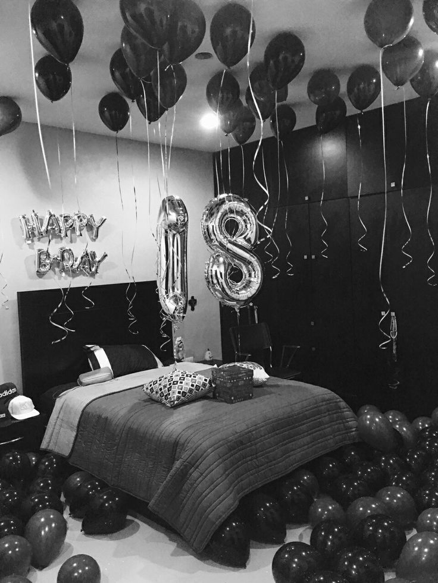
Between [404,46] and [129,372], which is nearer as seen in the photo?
[404,46]

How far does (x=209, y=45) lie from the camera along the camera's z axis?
2826mm

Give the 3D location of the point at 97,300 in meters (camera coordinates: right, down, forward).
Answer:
(-1.05, 0.08, 4.37)

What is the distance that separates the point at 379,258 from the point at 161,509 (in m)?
2.77

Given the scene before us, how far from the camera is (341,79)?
348cm

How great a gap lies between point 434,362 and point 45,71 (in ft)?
11.2

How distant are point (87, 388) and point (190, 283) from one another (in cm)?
201

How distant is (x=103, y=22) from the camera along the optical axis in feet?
8.27

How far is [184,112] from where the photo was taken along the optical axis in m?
3.97

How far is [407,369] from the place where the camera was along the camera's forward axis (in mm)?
4156

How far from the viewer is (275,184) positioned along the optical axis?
5043 millimetres

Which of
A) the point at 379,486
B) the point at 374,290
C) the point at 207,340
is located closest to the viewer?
the point at 379,486

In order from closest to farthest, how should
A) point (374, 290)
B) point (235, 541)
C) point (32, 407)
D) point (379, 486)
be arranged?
1. point (235, 541)
2. point (379, 486)
3. point (32, 407)
4. point (374, 290)

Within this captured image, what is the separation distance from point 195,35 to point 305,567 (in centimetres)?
229

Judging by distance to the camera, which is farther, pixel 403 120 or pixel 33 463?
pixel 403 120

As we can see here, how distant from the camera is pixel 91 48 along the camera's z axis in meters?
2.79

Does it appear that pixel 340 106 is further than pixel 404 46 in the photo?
Yes

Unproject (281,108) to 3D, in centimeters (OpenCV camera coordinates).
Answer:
(47, -136, 376)

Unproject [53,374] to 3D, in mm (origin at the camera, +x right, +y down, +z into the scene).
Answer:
(-1331, 669, 4070)

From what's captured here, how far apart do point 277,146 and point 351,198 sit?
100 cm

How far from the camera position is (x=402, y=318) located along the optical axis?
13.7ft

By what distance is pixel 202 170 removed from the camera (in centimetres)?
539

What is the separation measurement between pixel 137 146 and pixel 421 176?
99.9 inches
